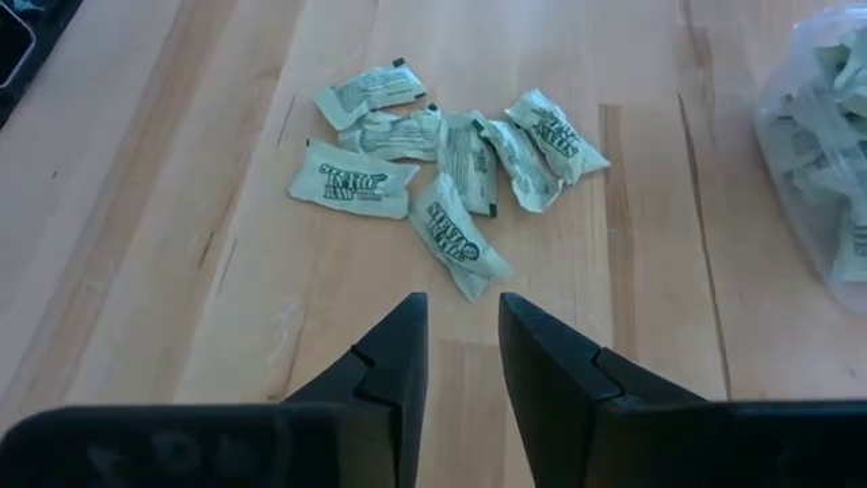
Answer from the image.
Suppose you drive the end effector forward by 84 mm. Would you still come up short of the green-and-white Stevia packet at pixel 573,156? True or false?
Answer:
true
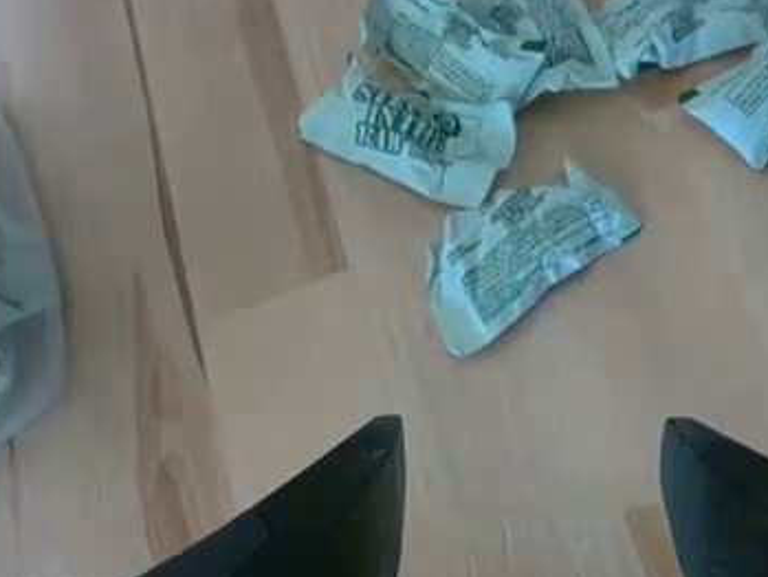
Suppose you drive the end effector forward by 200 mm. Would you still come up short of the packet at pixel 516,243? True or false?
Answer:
false
